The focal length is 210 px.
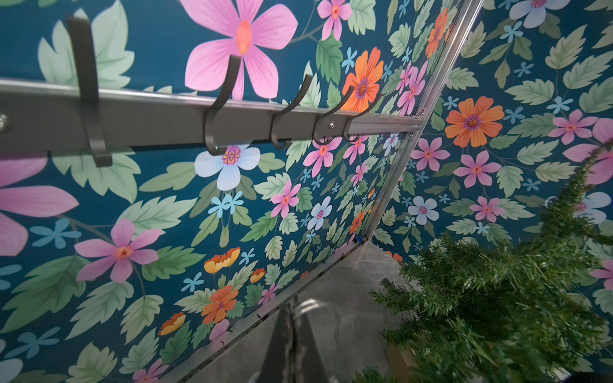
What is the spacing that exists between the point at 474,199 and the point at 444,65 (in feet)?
1.17

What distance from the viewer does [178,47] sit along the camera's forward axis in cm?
17.8

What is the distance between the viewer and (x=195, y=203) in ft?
0.87

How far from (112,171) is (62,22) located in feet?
0.33

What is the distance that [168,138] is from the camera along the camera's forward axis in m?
0.17

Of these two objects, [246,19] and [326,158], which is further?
[326,158]

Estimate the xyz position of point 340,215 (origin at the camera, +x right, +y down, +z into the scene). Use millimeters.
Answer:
(126, 61, 610)

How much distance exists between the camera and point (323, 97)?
1.081 feet

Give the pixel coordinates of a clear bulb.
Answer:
(307,305)

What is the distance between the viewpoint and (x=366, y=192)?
0.67 meters

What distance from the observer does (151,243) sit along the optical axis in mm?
247

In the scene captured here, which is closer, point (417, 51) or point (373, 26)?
point (373, 26)

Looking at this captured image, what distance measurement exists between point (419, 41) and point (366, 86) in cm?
18.0

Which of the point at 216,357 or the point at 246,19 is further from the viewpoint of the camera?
the point at 216,357

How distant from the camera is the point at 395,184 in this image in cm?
73.3

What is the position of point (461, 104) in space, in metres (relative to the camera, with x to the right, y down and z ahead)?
(0.455, -0.227, 0.588)

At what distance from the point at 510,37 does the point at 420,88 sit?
194 mm

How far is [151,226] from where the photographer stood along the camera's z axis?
0.24 meters
